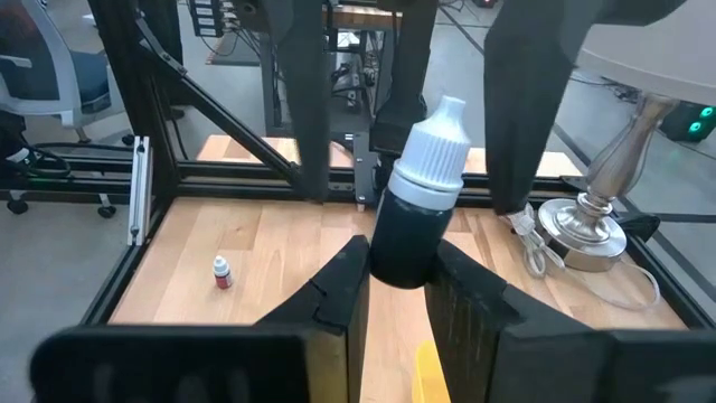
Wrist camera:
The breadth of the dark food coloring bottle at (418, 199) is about 1.7 cm.
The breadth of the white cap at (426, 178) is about 1.5 cm.
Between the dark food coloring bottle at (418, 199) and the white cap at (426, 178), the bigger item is the dark food coloring bottle.
